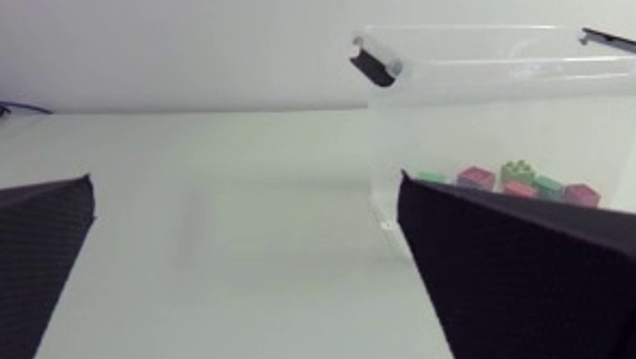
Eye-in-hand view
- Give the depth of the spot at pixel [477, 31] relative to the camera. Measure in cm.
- 50.2 cm.
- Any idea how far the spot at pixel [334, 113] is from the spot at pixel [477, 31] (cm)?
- 33.1 cm.
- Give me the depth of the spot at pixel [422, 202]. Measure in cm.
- 10.1 cm.
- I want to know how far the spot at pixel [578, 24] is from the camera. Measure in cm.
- 83.9 cm.
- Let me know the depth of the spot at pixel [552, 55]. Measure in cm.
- 52.2 cm.
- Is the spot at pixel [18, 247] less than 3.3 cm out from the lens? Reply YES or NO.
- NO.
